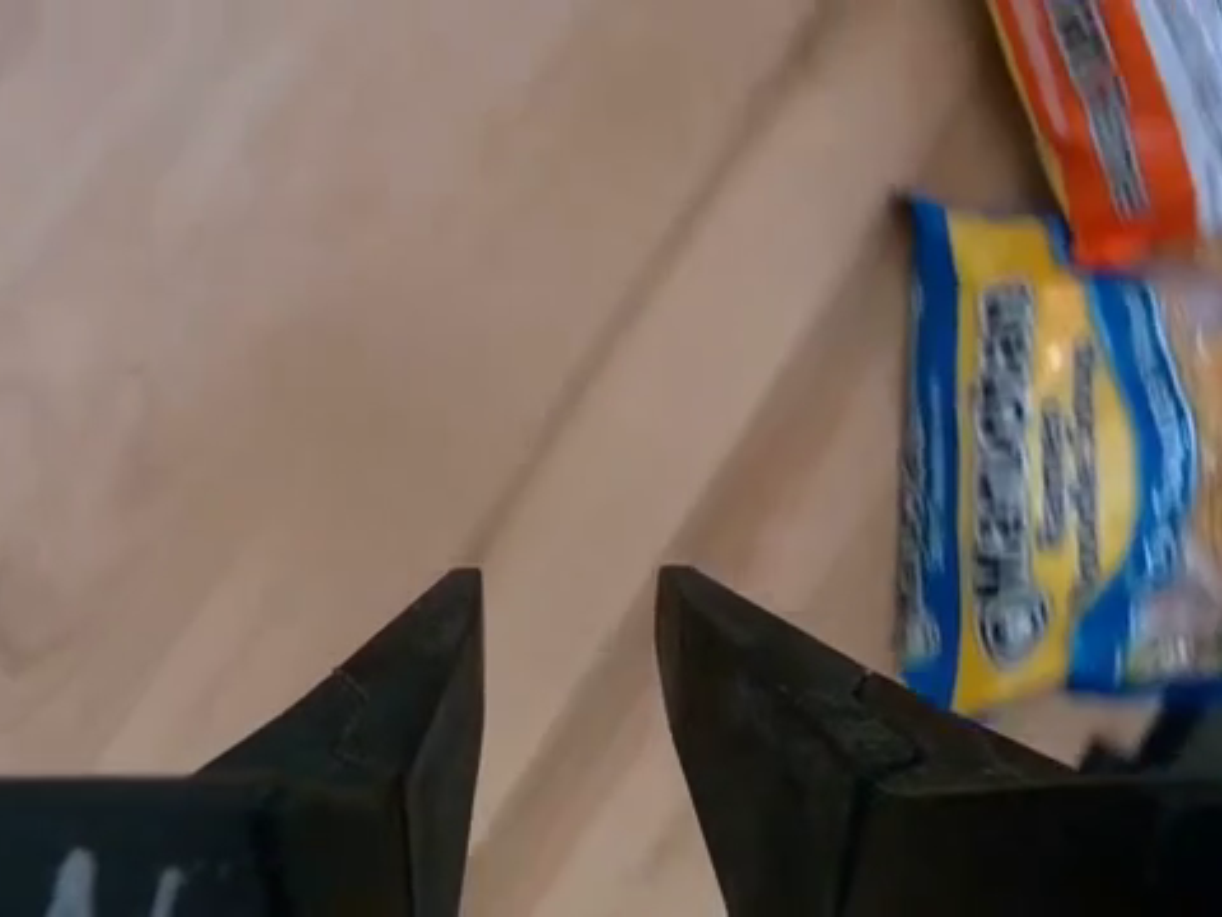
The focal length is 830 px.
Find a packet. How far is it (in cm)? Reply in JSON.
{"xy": [1090, 449], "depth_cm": 20.8}
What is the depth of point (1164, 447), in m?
0.212
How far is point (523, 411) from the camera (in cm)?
20.1
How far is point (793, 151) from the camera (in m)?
0.210
